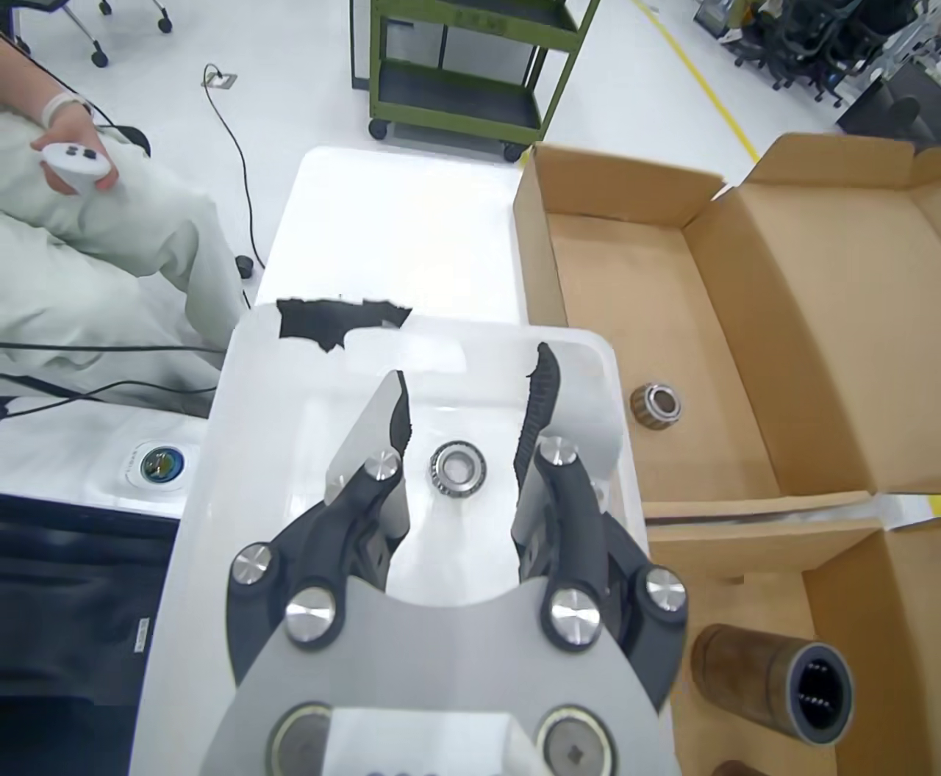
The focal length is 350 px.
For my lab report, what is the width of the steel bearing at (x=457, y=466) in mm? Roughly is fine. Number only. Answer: 39
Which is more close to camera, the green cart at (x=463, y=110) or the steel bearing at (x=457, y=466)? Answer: steel bearing
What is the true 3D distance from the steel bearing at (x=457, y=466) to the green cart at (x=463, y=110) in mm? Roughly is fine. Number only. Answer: 1389
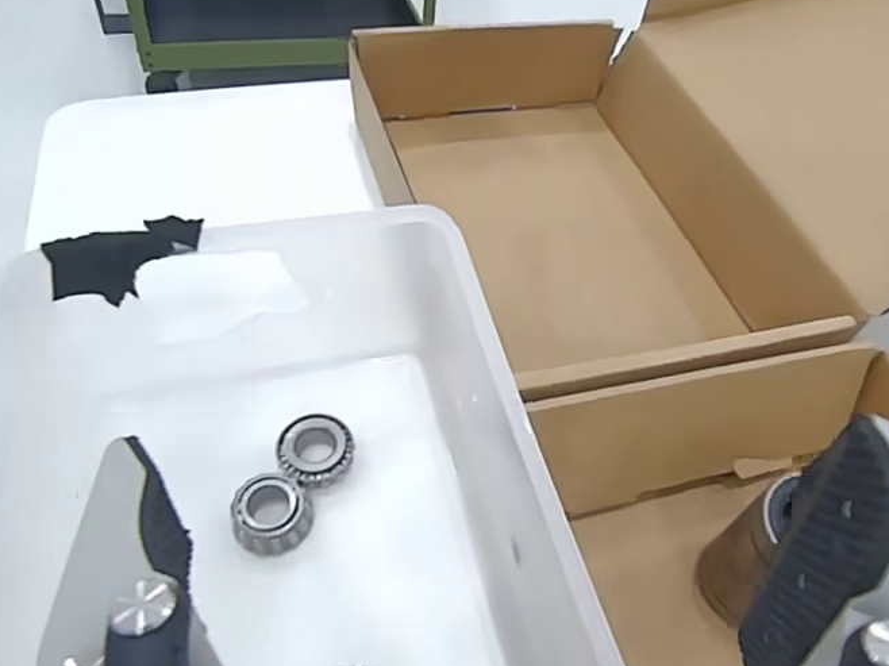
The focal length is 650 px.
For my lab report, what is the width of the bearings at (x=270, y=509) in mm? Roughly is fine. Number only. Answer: 37
